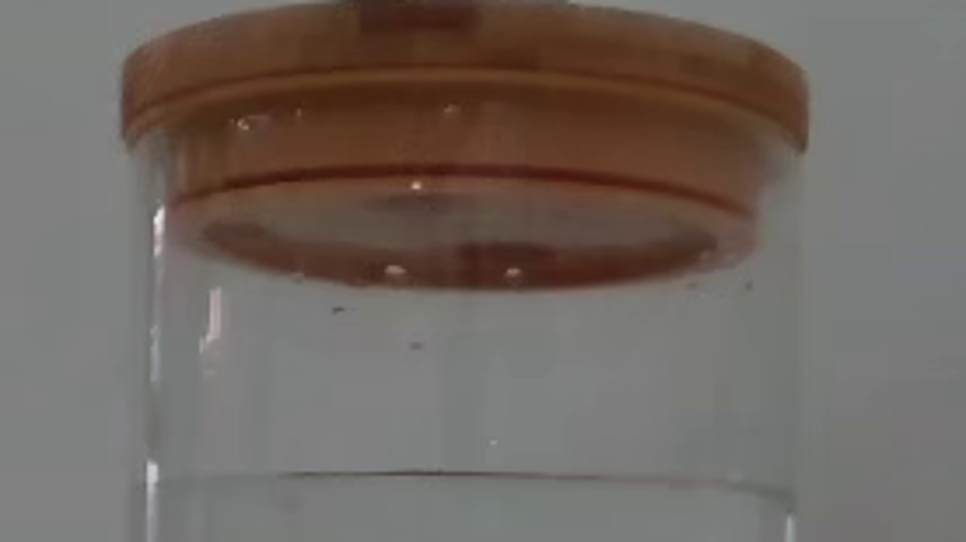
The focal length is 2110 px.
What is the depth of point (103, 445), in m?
0.882
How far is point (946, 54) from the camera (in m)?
0.561
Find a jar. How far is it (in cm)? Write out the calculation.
Location: (470, 295)
Endpoints: (134, 538), (792, 538)
Apparent size = 792 - 134 = 658 px
Real size ≈ 14.2 cm
Depth = focal length × real size / apparent size = 2110 × 14.2 / 658 = 45.5 cm
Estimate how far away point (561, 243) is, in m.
0.424
